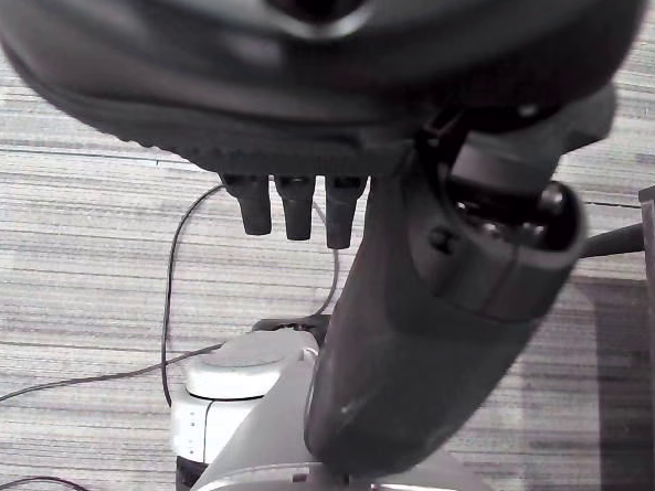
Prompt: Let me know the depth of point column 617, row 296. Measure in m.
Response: 0.66 metres

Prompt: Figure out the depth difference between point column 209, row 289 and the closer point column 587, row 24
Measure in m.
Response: 0.53 metres

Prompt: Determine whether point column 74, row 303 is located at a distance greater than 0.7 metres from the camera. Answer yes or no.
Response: No

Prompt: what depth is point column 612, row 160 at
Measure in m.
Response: 0.72 metres

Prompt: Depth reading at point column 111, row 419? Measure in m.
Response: 0.52 metres

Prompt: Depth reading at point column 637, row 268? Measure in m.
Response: 0.67 metres

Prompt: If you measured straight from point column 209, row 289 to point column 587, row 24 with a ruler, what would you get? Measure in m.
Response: 0.58 metres

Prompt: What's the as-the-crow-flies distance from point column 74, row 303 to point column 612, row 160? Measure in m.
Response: 1.06 metres

